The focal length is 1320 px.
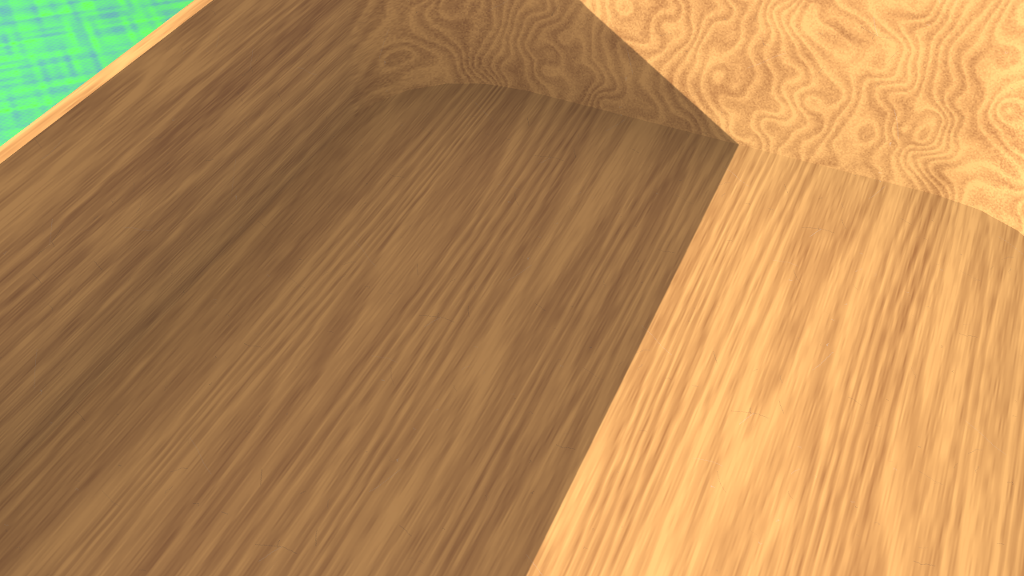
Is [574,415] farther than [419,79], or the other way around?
[419,79]

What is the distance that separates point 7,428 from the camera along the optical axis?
0.235m

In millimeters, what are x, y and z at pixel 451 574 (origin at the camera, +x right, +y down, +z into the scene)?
(-10, 49, 228)

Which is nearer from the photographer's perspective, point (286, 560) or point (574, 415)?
point (286, 560)

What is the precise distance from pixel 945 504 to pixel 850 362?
40mm

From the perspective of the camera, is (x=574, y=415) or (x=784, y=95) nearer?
(x=574, y=415)

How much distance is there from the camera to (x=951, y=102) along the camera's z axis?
31.3 centimetres

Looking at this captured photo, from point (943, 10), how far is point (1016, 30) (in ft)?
0.054

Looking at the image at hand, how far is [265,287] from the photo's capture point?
285 mm

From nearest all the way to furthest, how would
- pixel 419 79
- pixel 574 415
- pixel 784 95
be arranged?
1. pixel 574 415
2. pixel 784 95
3. pixel 419 79

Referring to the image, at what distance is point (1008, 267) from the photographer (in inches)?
12.06

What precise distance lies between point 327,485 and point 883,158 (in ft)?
0.546

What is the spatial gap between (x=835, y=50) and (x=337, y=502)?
0.164 metres

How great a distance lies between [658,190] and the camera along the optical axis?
0.322 metres

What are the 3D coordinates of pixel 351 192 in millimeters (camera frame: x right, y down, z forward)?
(-38, -23, 314)

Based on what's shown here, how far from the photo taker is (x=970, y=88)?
30.9 cm

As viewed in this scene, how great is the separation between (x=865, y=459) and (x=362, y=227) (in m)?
0.123

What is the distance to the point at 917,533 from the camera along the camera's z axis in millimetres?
242

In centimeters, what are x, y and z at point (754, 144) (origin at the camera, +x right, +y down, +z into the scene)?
(6.2, -3.7, 33.9)

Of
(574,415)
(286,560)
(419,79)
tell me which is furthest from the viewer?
(419,79)

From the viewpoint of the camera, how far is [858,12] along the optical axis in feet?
1.012

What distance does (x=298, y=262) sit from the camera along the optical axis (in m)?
0.293
